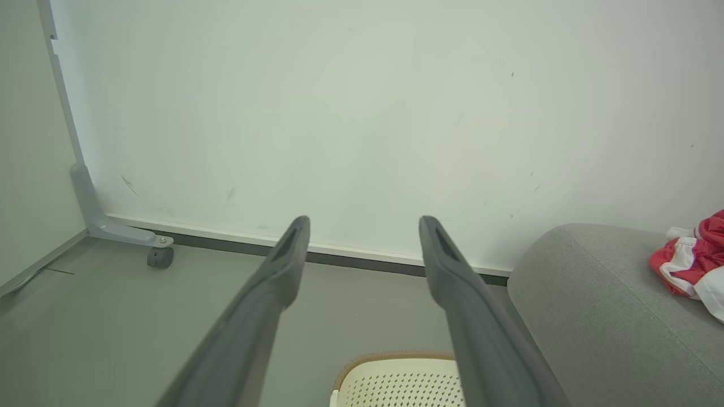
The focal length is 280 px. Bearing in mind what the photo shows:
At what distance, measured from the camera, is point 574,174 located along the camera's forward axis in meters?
0.682

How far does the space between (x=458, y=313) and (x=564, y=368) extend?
602mm

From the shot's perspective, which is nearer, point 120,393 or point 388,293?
point 120,393

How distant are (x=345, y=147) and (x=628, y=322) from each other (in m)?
0.615

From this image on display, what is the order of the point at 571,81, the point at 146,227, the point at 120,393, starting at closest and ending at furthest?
the point at 120,393, the point at 571,81, the point at 146,227

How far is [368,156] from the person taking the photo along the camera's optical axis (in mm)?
650

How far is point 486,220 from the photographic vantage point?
74.4 cm

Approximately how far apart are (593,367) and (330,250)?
0.606m

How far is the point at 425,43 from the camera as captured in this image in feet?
1.764

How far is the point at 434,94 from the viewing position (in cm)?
58.5

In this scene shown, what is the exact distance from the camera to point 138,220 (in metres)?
0.701

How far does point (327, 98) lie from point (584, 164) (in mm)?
649

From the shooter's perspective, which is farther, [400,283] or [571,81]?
[400,283]

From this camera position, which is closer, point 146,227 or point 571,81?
point 571,81

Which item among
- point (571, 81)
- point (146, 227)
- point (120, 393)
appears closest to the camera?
point (120, 393)

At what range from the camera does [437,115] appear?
0.606 m

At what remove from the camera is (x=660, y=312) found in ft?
1.299

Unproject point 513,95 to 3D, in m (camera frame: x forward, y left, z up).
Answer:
(0.588, -0.326, 0.265)

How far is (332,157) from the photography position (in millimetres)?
648

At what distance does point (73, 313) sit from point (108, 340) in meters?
0.116

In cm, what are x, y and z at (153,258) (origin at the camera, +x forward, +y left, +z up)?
(64.3, 51.3, -10.4)

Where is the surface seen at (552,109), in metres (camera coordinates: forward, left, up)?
(0.604, -0.425, 0.240)

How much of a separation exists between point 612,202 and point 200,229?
112.5 cm
